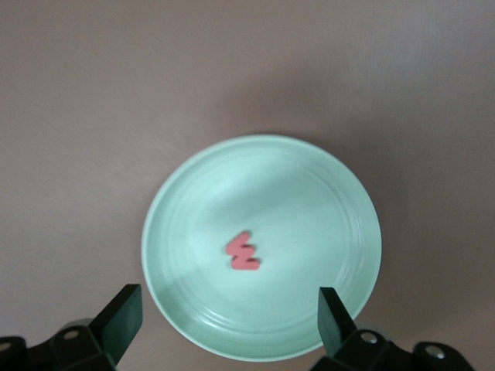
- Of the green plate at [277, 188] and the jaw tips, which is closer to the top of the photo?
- The green plate at [277, 188] is closer to the top edge than the jaw tips.
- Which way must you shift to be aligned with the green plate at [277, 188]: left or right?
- right
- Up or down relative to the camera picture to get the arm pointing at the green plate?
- Up in the wrist-cam view.
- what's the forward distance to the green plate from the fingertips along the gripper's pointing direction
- 9.9 cm more.
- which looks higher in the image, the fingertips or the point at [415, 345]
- The fingertips are higher in the image.
